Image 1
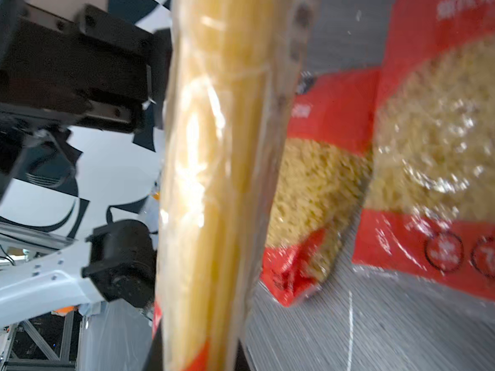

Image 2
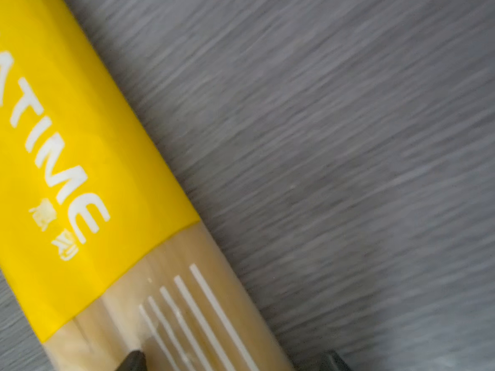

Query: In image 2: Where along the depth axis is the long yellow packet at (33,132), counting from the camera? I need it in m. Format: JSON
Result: {"estimate_m": 0.093}
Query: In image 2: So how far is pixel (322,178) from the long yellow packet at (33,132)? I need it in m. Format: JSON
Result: {"estimate_m": 0.098}
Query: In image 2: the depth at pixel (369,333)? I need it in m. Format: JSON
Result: {"estimate_m": 0.093}
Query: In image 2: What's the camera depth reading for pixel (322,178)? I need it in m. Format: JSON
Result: {"estimate_m": 0.096}
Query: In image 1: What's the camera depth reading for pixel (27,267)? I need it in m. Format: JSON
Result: {"estimate_m": 0.326}
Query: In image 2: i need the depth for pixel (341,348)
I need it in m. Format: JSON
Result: {"estimate_m": 0.095}
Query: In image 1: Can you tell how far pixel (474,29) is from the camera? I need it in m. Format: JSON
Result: {"estimate_m": 0.193}
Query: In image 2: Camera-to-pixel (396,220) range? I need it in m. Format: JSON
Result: {"estimate_m": 0.090}
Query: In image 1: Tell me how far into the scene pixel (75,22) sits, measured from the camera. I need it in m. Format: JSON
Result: {"estimate_m": 0.154}
